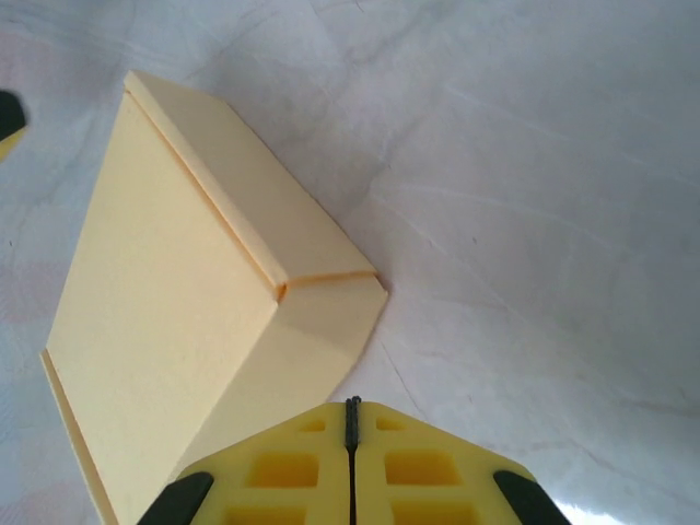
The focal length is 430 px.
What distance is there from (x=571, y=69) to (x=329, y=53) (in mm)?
77

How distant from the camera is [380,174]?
135 millimetres

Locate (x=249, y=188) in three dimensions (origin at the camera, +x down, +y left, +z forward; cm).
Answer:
(-2.3, 2.8, 12.8)

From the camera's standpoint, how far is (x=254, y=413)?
0.442ft

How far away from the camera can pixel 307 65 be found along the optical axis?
0.150 metres

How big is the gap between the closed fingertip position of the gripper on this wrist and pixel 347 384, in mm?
56

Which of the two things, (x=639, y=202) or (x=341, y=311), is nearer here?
(x=639, y=202)

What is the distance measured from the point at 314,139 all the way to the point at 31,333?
1.073ft

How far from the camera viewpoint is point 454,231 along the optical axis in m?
0.121

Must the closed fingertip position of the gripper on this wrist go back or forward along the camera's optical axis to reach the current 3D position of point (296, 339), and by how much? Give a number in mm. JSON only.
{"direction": "forward", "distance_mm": 26}

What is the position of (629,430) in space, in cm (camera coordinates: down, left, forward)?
(3.9, -6.6, 9.8)

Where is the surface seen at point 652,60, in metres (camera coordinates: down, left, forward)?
(-0.044, -0.066, 0.091)

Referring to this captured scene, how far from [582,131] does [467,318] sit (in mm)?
55

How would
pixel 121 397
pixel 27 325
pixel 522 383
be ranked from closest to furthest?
1. pixel 522 383
2. pixel 121 397
3. pixel 27 325

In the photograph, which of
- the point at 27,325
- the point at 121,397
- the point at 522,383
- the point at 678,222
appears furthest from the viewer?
the point at 27,325

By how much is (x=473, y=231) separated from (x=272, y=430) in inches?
2.93

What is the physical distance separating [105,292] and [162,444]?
0.062m

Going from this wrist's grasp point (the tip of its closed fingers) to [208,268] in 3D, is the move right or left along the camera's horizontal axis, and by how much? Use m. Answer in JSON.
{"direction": "left", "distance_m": 0.040}

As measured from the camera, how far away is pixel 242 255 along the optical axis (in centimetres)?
11.1

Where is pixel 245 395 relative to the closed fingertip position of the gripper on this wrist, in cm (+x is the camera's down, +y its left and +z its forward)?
(0.3, 3.0, 3.2)

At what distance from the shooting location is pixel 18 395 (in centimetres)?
37.7

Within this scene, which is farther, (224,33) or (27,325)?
(27,325)

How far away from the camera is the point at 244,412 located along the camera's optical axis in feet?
0.432

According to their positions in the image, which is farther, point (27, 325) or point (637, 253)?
point (27, 325)

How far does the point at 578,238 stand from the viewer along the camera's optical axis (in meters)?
0.102

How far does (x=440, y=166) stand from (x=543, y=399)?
0.068 m

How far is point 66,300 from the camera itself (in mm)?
189
